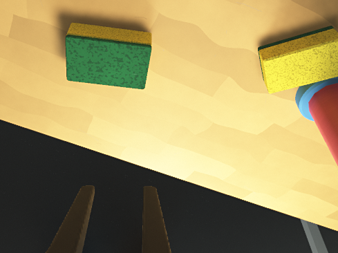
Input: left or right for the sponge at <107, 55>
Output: left
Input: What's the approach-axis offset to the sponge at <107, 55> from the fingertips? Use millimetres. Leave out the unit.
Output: 288
